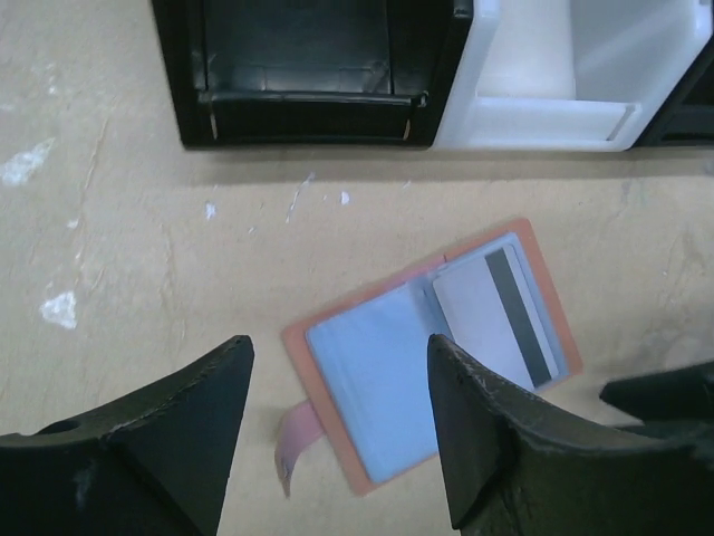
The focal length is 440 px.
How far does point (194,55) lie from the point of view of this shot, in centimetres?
16.4 cm
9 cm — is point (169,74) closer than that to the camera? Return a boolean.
false
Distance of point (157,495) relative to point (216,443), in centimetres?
3.3 cm
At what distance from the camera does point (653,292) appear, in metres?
0.287 m
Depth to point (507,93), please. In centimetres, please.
25.9 cm
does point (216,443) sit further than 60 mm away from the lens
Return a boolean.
true
